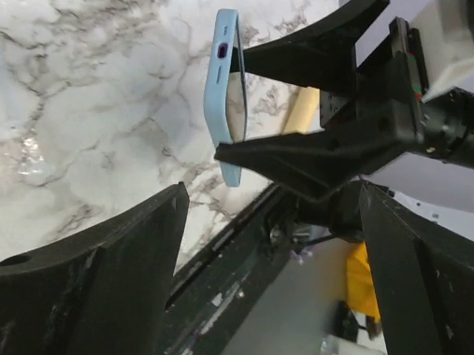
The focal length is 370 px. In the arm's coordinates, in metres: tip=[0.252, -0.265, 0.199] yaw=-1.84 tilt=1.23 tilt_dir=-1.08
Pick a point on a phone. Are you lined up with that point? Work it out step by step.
Phone: pixel (225, 99)
Where the gripper would land if lowered straight down: (20, 158)
Error right in the picture ≈ 0.039 m
Error up in the picture ≈ 0.037 m
Picture right, in the arm's axes = (cos(yaw), sin(yaw)) = (cos(-1.84), sin(-1.84)) = (-0.266, -0.964)
Picture up, in the arm's axes = (-sin(yaw), cos(yaw)) = (0.964, -0.266)
Move = error right × picture right + error up × picture up = 0.039 × (-0.266, -0.964) + 0.037 × (0.964, -0.266) = (0.025, -0.047) m
Target = tip + move = (0.252, -0.265) + (0.025, -0.047) = (0.277, -0.312) m
Length of the move = √(0.025² + (-0.047)²) = 0.053 m
Lined up (within 0.02 m)? 0.053 ≥ 0.02, so no
